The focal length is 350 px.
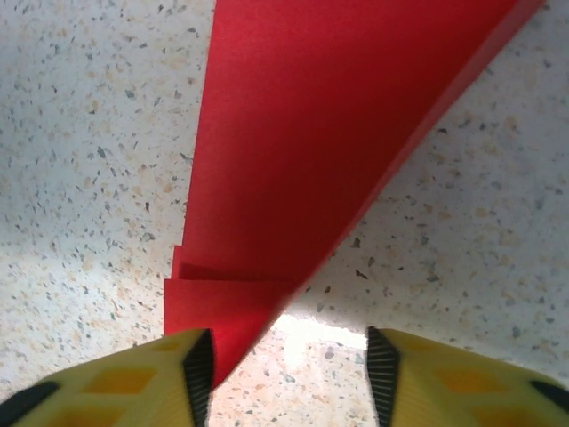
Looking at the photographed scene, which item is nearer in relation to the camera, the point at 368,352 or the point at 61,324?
the point at 368,352

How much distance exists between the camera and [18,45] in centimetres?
14.4

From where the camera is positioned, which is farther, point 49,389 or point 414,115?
point 414,115

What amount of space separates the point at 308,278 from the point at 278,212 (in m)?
0.024

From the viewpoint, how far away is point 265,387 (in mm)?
127

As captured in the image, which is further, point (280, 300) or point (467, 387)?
point (280, 300)

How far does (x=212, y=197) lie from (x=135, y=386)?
0.060 metres

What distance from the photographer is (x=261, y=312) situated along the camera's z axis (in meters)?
0.112

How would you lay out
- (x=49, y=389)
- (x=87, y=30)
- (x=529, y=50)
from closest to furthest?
(x=49, y=389) < (x=529, y=50) < (x=87, y=30)

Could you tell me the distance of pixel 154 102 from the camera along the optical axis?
0.126 m

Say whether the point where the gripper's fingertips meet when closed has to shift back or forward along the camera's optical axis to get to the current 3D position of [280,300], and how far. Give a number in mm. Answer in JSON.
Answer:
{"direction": "forward", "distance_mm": 18}

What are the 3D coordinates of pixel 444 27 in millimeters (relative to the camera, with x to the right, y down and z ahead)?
(39, -47, 85)

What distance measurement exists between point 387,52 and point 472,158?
37 millimetres

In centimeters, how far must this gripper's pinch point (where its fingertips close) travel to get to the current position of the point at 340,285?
2.8

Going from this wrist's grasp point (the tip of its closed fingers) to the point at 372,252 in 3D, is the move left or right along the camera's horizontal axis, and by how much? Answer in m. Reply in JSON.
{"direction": "right", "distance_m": 0.025}

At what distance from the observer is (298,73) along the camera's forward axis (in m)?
0.099

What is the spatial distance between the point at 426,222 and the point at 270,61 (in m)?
0.066

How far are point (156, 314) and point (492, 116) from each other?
0.440ft

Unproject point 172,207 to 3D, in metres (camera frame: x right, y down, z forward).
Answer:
(-0.042, -0.003, 0.130)

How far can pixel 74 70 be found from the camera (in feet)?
0.446

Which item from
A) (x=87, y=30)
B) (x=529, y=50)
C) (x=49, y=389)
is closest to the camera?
(x=49, y=389)

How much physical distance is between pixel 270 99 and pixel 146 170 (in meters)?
0.058

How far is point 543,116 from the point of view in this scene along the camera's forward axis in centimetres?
8.8

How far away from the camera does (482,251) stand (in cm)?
9.7

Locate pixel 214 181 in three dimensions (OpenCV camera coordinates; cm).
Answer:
(-2.3, -1.2, 11.4)

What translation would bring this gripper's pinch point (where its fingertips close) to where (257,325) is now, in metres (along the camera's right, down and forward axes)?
(-0.011, 0.001, 0.020)

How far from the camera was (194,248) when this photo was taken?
4.68 inches
